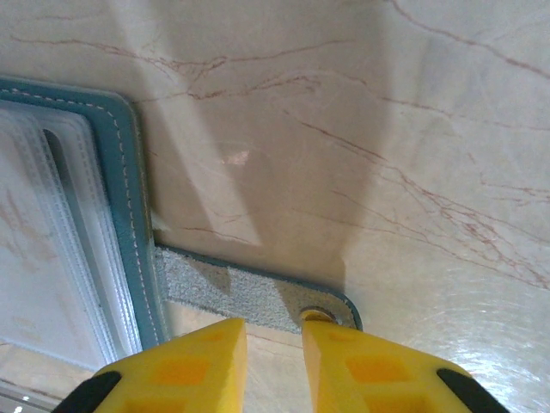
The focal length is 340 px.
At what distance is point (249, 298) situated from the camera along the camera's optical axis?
9.3cm

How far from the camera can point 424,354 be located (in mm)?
68

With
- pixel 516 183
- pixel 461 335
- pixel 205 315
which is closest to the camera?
pixel 516 183

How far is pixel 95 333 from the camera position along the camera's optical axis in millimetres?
105

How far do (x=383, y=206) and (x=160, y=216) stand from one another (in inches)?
2.20

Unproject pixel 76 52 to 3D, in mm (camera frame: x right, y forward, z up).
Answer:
(-41, 70, 33)

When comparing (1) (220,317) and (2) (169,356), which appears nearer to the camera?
(2) (169,356)

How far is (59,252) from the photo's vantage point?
88mm

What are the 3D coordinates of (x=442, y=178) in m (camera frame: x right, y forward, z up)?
(0.033, 0.064, 0.006)

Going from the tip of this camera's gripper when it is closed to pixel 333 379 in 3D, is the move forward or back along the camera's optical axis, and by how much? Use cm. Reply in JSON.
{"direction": "back", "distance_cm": 3.3}

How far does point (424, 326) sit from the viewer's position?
8.5 cm

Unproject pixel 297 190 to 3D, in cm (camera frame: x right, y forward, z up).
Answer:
(0.6, 7.4, 0.4)

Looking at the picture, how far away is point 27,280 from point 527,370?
5.41 inches

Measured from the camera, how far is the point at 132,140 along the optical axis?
7.3cm

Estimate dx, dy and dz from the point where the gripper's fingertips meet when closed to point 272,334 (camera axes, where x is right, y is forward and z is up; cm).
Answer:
(-0.1, 1.0, -0.3)

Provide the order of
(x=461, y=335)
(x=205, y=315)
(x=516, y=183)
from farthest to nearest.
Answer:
(x=205, y=315)
(x=461, y=335)
(x=516, y=183)

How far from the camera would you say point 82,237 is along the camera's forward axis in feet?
0.278

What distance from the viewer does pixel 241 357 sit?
8.2 centimetres

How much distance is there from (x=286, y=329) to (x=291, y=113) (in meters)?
0.062

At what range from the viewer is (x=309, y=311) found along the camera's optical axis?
0.088m

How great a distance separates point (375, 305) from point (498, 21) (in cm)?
6.4

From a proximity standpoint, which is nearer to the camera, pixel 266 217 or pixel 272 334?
pixel 266 217

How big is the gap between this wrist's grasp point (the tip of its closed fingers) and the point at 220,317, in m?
0.020

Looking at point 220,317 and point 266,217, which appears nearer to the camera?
point 266,217

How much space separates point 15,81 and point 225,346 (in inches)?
2.99

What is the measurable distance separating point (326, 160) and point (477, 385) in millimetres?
48

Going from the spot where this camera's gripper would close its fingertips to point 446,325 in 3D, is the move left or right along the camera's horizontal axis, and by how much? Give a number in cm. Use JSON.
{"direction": "right", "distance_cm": 4.2}
